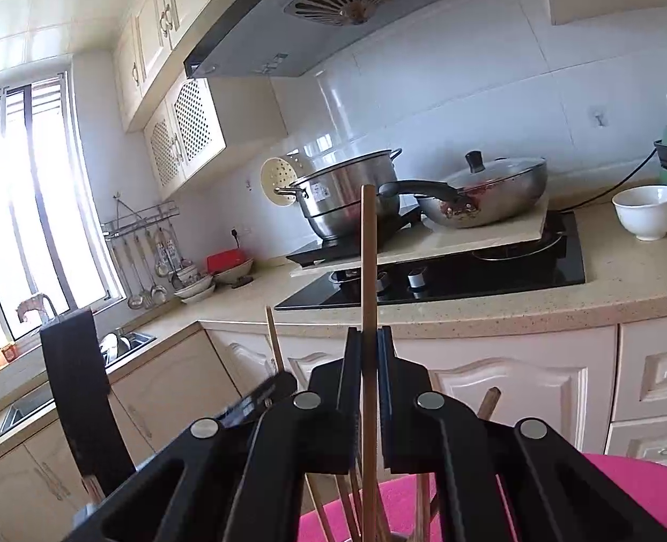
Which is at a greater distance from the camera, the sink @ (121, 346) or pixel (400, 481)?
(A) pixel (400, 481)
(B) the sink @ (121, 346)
B

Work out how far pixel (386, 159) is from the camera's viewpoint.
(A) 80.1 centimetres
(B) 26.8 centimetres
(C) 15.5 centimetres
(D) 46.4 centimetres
A

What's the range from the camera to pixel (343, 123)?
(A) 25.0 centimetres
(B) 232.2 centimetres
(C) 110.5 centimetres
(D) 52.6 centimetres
C

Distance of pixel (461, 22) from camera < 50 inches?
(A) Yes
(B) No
A

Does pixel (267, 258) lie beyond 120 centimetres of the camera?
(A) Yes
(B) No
A

